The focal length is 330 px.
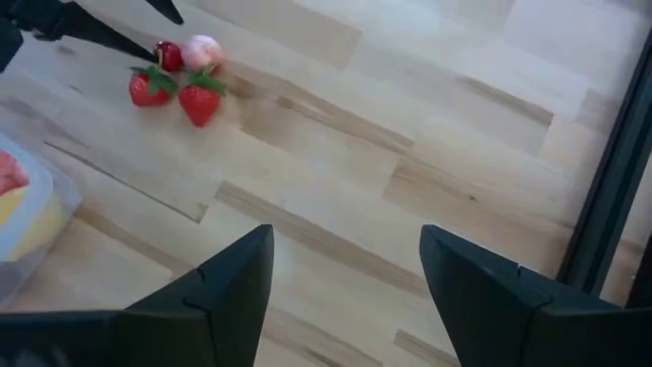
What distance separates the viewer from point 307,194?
11.04 inches

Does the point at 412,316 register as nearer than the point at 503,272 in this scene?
No

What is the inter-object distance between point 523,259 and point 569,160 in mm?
93

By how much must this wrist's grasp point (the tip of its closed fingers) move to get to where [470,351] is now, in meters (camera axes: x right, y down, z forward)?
(0.025, 0.022, -0.029)

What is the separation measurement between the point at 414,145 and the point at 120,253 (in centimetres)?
26.5

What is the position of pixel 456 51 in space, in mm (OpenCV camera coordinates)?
(119, -118, 295)

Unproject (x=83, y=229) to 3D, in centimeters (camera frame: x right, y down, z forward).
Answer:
(-20.8, 4.0, 28.3)

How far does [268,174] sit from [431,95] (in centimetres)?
15.8

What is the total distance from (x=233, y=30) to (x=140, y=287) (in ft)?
0.79

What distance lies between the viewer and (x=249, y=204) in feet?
0.92

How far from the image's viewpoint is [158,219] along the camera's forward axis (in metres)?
0.28

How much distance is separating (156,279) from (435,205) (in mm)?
240

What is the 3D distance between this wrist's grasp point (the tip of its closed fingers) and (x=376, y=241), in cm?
16.8

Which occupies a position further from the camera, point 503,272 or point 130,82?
point 130,82

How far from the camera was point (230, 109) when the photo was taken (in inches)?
11.61

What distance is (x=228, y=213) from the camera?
11.03 inches

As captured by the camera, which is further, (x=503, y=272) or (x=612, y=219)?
(x=612, y=219)

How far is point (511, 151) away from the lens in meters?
0.28

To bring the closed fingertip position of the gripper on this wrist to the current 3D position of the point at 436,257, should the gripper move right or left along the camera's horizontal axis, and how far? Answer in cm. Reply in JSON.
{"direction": "right", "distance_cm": 2.2}

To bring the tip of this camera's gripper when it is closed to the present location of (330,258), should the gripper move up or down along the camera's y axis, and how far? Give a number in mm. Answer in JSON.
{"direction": "down", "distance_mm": 42}

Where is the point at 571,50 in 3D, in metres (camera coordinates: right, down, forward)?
(0.219, -0.118, 0.291)

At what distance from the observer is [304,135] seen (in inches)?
11.37

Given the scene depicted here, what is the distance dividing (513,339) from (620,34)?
1.179 feet

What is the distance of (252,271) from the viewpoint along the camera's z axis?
0.260 ft

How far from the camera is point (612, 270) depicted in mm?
259
